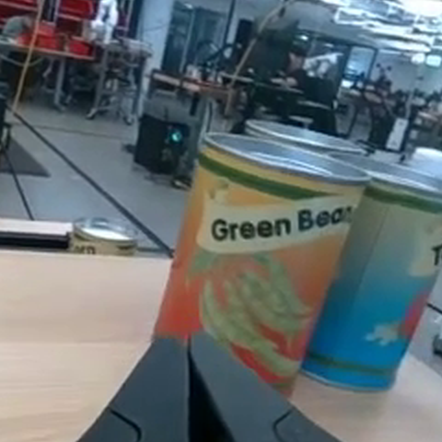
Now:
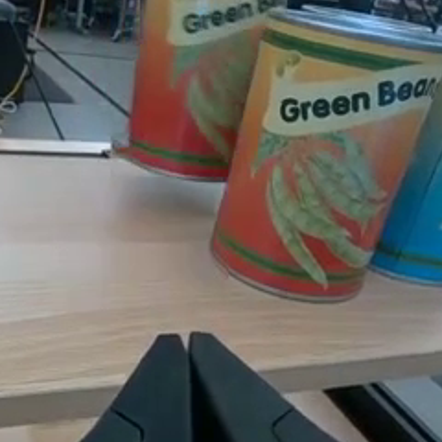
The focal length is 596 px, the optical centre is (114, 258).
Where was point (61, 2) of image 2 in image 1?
[40, 79]
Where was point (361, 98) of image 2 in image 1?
[283, 223]
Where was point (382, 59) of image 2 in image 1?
[301, 190]
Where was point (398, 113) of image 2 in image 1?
[318, 237]
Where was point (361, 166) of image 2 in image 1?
[285, 284]
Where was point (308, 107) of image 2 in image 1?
[236, 229]
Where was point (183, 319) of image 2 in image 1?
hidden
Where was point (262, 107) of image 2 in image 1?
[196, 225]
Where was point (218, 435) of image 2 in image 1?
on the gripper
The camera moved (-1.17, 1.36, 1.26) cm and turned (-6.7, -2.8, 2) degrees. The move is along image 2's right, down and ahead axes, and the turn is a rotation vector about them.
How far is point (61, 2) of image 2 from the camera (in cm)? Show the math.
Match in image 1: (40, 79)
Lens distortion: small
Without the rotation = (40, 79) rotated by (6.7, 2.8, -2) degrees = (59, 3)
Disparity in x = 59 − 61 = -2 px, too small to triangulate
Depth by eye ≈ 468.1 cm
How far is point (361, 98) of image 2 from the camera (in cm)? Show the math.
Match in image 1: (283, 223)
Lens distortion: small
Without the rotation = (283, 223) rotated by (6.7, 2.8, -2) degrees = (315, 145)
Disparity in y = 145 − 98 = 47 px
Pixels from centre = 145 − 258 = -113 px
Depth = (focal length × move down − pixels from centre × move ahead) ÷ disparity = (596 × 1.36 − (-113) × 1.26) ÷ 47 = (810.56 − (-142.38)) ÷ 47 = 952.94 ÷ 47 = 20.3 cm
